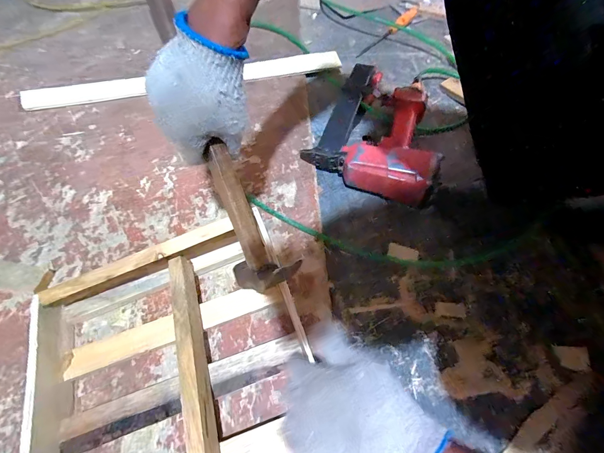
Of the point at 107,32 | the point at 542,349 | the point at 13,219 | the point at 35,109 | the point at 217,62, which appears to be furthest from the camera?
the point at 107,32

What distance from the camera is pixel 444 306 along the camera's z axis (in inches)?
17.17

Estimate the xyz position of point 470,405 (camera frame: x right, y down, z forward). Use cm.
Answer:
(20.9, 22.2, 37.5)

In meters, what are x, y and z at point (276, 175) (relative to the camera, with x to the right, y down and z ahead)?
(-0.047, -0.092, 0.545)

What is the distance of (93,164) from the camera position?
580 mm

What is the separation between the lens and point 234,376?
0.362m

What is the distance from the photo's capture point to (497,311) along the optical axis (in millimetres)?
428

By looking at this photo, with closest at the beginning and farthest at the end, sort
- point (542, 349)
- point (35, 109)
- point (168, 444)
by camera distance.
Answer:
point (168, 444)
point (542, 349)
point (35, 109)

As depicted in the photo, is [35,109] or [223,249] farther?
[35,109]

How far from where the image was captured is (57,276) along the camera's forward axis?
458 millimetres

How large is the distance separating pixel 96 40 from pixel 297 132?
64.8 centimetres

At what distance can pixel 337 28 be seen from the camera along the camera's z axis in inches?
31.74

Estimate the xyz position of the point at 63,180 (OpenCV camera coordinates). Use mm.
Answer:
(-439, -84, 556)

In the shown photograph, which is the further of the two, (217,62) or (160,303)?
(160,303)

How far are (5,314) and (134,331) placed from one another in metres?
0.210

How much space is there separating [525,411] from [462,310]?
13.0 cm

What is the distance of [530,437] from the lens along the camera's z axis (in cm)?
35.4

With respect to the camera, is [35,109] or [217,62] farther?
[35,109]

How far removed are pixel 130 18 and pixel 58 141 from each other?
0.468 meters

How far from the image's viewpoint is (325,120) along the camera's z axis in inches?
24.64

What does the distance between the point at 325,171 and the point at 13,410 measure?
1.795 ft

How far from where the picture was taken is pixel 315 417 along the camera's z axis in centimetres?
25.4

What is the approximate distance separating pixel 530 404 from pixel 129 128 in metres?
0.799
